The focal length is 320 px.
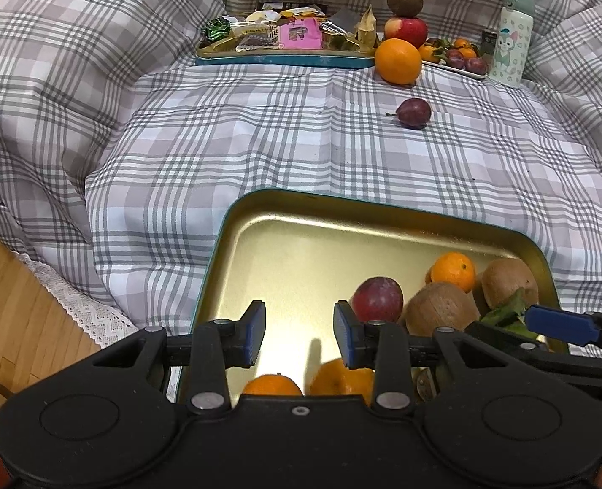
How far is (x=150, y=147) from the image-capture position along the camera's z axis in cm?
32.7

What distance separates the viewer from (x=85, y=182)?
0.32 meters

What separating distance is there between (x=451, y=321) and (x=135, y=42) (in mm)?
504

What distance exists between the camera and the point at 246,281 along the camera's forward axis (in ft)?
0.82

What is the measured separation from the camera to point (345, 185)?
0.29 meters

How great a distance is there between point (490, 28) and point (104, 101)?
2.312 feet

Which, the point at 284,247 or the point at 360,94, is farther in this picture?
the point at 360,94

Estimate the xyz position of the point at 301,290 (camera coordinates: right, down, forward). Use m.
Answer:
(0.000, 0.036, 0.249)

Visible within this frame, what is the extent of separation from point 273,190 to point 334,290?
0.10 metres

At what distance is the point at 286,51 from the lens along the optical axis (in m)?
0.41

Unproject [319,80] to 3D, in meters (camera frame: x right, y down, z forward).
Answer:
(0.026, -0.226, 0.393)

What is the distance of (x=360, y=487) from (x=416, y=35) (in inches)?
22.09

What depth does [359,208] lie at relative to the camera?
0.26 metres

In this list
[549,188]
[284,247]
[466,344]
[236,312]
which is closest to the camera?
[466,344]

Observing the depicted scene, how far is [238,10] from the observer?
50.8cm

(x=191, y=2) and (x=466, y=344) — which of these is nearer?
(x=466, y=344)

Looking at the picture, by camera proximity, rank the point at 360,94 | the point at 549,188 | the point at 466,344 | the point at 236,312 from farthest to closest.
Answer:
the point at 360,94
the point at 549,188
the point at 236,312
the point at 466,344

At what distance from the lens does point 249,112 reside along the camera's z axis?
0.35 metres

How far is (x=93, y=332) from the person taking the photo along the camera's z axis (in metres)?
0.39

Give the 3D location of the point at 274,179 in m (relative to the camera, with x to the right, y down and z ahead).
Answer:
(-0.025, -0.062, 0.293)

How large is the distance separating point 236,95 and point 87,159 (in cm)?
21.8

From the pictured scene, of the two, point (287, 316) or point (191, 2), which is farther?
point (191, 2)

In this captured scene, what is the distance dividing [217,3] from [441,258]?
2.021 feet
